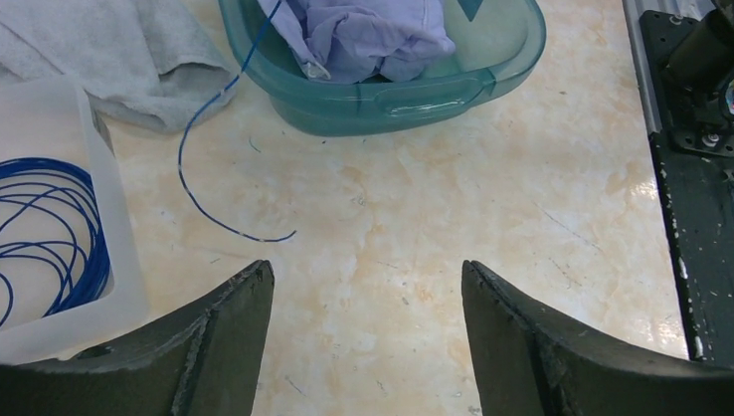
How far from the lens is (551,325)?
0.09 meters

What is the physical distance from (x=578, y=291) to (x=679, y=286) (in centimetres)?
9.2

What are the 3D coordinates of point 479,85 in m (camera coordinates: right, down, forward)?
(0.081, -0.088, 0.309)

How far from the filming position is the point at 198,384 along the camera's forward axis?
0.09 m

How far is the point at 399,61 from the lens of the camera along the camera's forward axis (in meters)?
0.37

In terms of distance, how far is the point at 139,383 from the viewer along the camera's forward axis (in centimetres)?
6.4

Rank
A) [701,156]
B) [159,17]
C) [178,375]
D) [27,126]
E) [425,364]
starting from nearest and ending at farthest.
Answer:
[178,375] < [425,364] < [27,126] < [159,17] < [701,156]

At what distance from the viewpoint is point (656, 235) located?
0.37 meters

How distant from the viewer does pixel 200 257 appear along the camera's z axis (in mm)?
307

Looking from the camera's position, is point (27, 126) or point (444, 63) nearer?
point (27, 126)

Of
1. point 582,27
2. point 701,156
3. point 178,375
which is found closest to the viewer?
point 178,375

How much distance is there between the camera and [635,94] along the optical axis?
1.468ft

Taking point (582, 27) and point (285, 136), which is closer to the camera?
point (285, 136)

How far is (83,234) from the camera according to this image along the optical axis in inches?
11.72

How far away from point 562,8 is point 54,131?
1.727 feet

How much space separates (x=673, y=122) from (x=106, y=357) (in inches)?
19.75

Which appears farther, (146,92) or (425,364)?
(146,92)

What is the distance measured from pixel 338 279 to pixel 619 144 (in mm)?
302

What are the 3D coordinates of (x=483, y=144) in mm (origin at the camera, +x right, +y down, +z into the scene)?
(105, -57, 389)

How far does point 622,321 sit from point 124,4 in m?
0.47

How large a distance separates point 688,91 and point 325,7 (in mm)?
371

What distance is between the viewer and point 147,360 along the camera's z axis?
6.7 cm

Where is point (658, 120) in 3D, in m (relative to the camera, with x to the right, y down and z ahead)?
(0.294, -0.088, 0.431)
